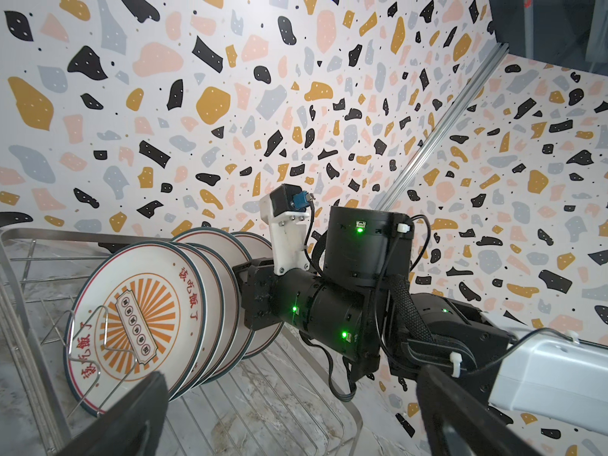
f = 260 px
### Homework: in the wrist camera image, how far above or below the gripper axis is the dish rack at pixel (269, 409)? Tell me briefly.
Target offset 346 mm down.

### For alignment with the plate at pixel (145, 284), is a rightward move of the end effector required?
No

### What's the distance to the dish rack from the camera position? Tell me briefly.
About 433 mm.

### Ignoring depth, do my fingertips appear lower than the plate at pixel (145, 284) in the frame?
Yes.

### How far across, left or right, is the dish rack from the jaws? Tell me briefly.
Roughly 34 mm to the left for the dish rack.

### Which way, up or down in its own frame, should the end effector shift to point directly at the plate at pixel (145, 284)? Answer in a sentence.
In gripper coordinates, pointing straight at the plate at pixel (145, 284) requires the gripper to move down.

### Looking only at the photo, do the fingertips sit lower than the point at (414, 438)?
No.

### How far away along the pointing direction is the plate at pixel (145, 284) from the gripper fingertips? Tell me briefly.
199 mm in the pointing direction.

